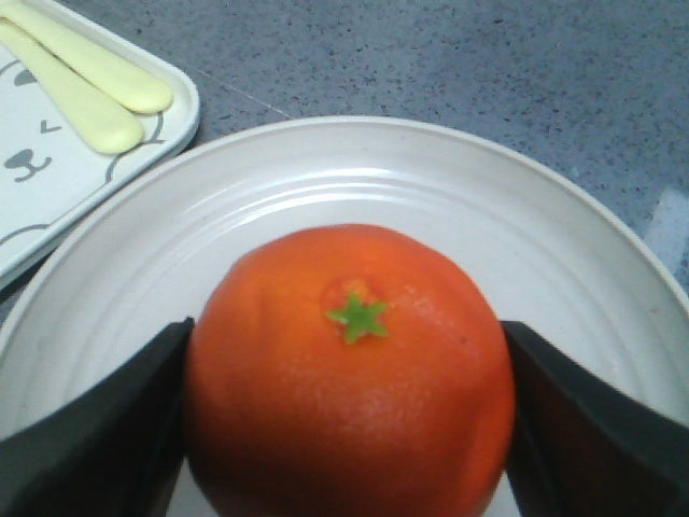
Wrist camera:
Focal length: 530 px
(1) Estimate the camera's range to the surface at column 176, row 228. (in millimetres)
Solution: 181 mm
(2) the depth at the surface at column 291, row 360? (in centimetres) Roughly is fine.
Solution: 8 cm
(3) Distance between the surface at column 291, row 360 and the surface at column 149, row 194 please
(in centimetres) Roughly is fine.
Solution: 11 cm
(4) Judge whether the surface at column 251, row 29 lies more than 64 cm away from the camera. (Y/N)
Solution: N
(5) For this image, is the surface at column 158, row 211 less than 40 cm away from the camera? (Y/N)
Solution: Y
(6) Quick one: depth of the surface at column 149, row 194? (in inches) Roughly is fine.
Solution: 7 in
